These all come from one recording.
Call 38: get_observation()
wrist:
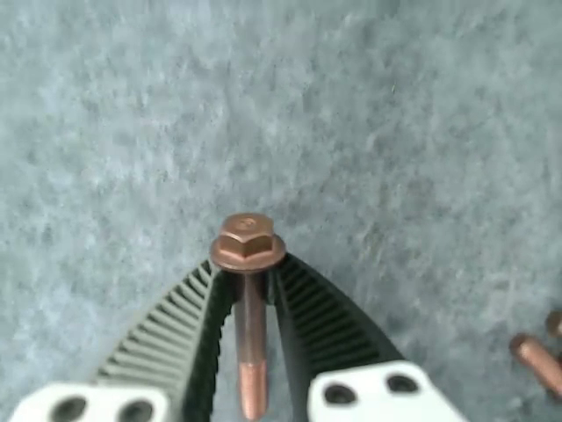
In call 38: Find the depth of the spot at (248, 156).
14.4 cm
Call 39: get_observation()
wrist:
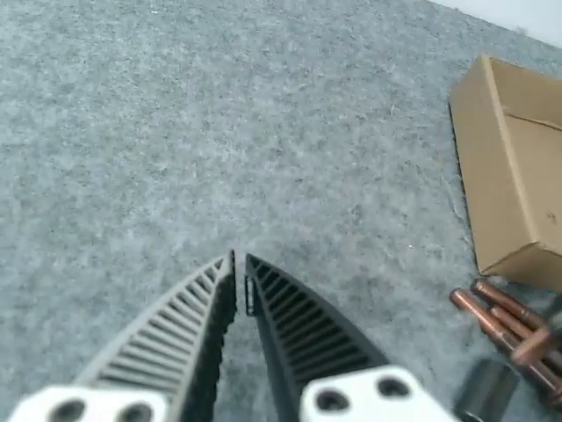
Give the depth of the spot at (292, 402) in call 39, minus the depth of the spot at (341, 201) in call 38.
-6.7 cm
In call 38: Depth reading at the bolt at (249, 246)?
10.7 cm
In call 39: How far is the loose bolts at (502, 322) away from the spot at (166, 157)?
19.1 cm
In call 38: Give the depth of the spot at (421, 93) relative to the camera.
14.5 cm
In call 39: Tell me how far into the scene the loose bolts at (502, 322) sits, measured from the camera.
20.1 cm
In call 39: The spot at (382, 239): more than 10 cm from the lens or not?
Yes
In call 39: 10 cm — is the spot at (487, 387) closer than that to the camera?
No
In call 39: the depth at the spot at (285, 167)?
22.7 cm
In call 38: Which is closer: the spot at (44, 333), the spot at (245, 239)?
The spot at (245, 239)
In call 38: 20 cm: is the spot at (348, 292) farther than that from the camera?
No
